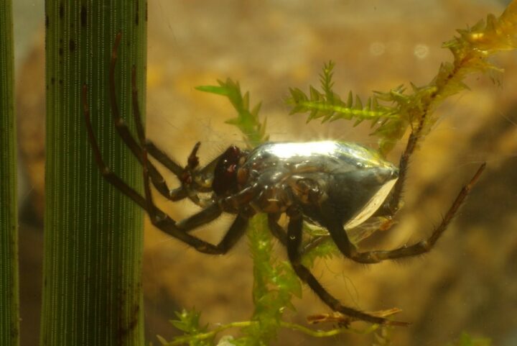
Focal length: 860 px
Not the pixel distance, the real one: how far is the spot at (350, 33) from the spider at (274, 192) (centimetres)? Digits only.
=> 2.0
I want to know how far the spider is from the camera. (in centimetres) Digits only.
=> 5.0
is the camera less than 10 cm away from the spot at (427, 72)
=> Yep
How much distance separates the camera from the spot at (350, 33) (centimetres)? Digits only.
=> 6.5
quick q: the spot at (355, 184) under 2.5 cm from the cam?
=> Nope
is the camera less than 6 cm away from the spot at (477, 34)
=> Yep
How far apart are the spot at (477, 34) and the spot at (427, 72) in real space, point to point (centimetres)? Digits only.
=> 1.2
